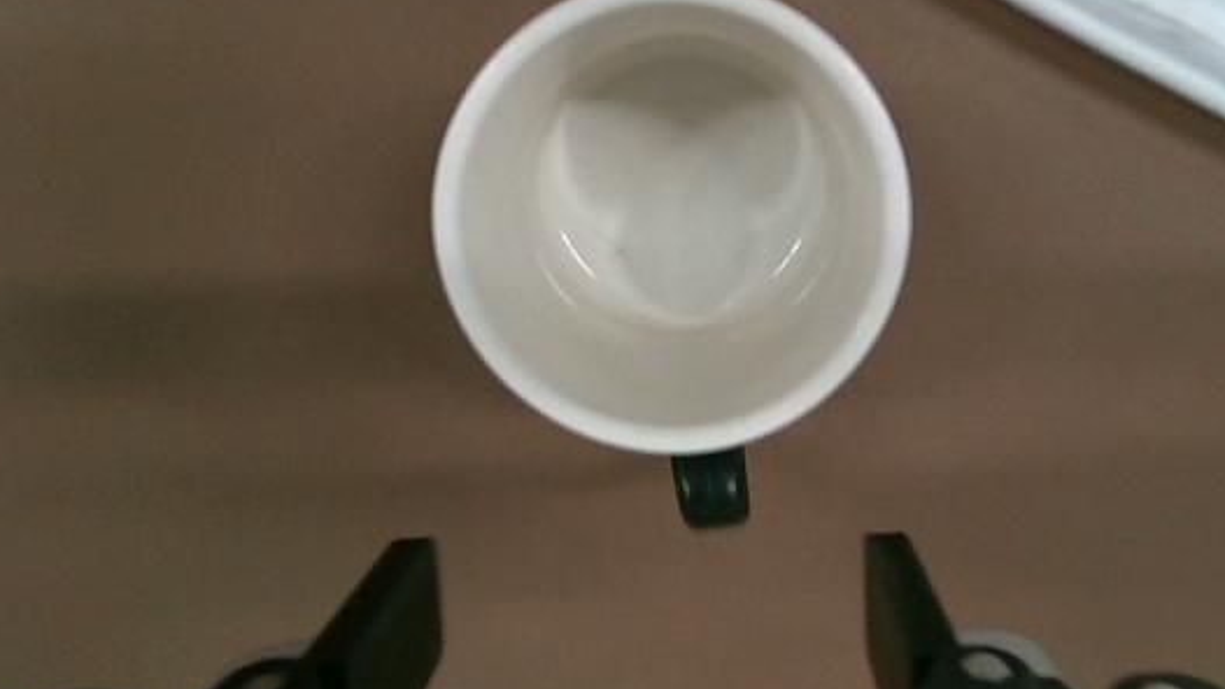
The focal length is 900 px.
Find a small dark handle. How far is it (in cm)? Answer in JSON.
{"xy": [711, 480], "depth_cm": 24.4}
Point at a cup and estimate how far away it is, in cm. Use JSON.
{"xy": [674, 182], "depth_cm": 23.8}
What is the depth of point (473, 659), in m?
0.269
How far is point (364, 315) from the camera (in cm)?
25.6
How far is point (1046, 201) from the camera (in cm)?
24.8
